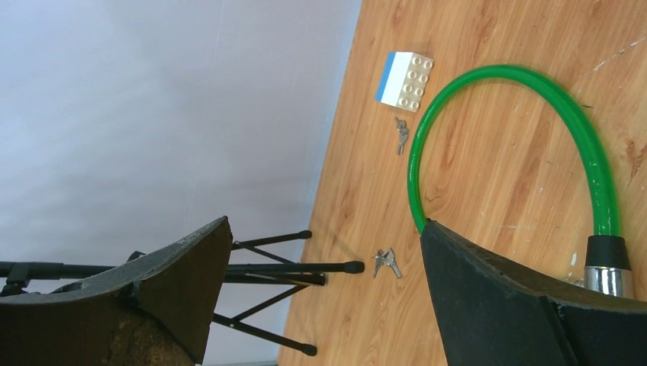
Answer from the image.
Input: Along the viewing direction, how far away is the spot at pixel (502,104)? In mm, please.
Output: Somewhere near 292 mm.
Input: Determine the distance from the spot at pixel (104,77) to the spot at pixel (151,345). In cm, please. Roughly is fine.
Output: Straight line: 60 cm.
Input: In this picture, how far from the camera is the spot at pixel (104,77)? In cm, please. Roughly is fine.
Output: 53 cm or so.
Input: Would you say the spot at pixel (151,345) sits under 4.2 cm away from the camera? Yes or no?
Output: No
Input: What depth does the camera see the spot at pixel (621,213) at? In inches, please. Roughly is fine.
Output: The spot at pixel (621,213) sits about 8 in away.
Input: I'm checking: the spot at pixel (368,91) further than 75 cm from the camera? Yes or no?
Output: No
